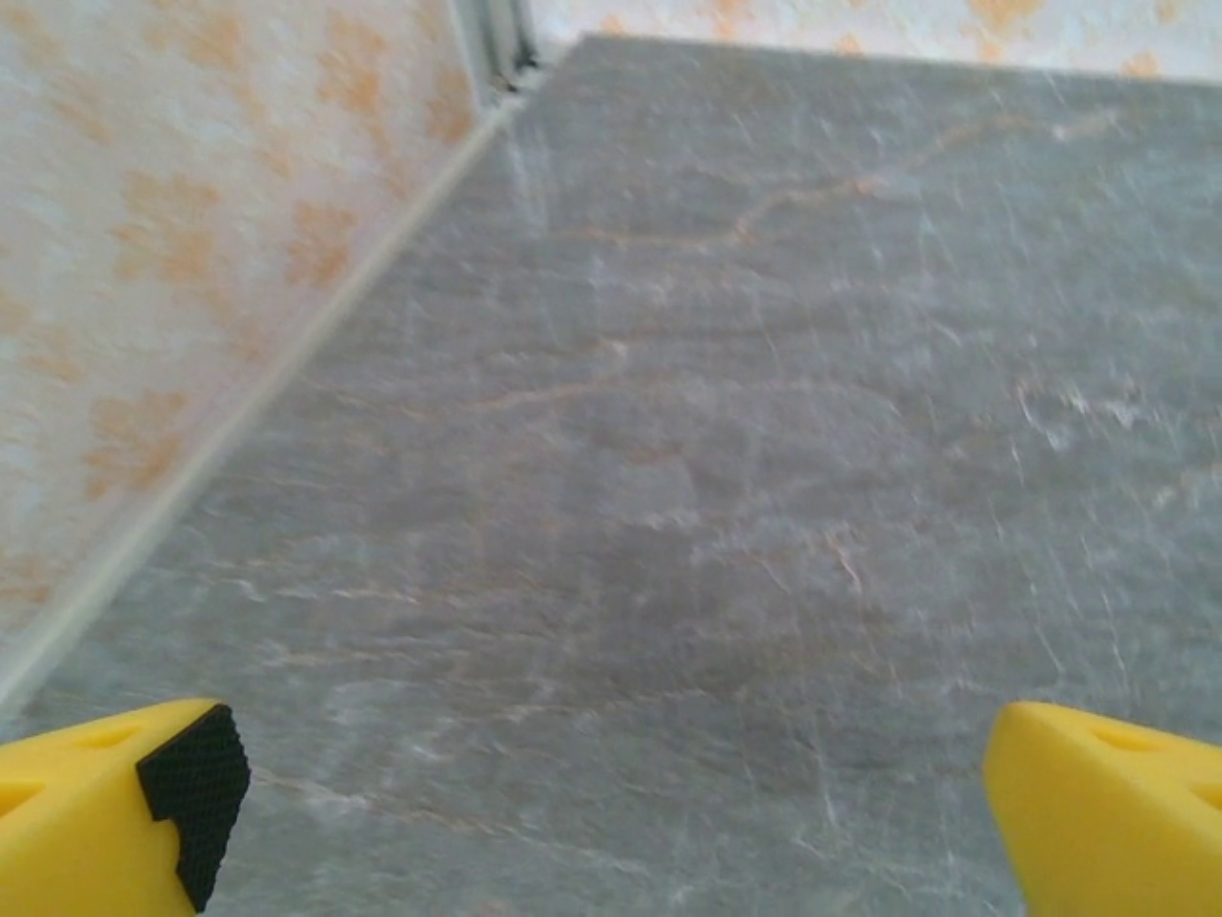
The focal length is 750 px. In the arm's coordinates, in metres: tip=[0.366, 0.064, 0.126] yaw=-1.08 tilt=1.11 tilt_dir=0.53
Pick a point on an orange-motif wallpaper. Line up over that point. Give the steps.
Orange-motif wallpaper: pixel (210, 153)
Spot straight below the gripper: (653, 883)
Offset right in the image ≈ -0.183 m
Offset up in the image ≈ 0.278 m
Image right, in the arm's axes = (cos(yaw), sin(yaw)) = (cos(-1.08), sin(-1.08)) = (0.471, -0.882)
Image up, in the arm's axes = (-sin(yaw), cos(yaw)) = (0.882, 0.471)
Move = offset right · image right + offset up · image up = -0.183 · (0.471, -0.882) + 0.278 · (0.882, 0.471) = (0.159, 0.292) m
Goal = tip + move = (0.366, 0.064) + (0.159, 0.292) = (0.525, 0.356) m
Length of the move = √(0.159² + 0.292²) = 0.332 m
Already lined up (within 0.02 m)? 0.332 ≥ 0.02, so no
